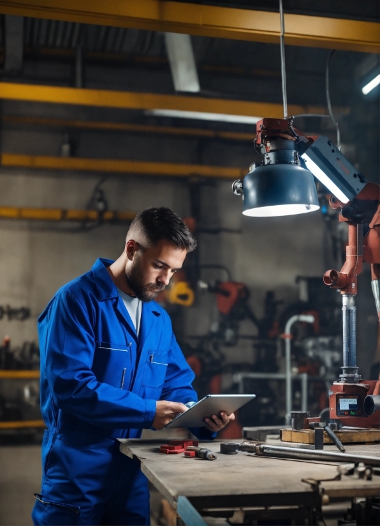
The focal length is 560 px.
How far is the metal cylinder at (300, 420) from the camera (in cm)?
184.8
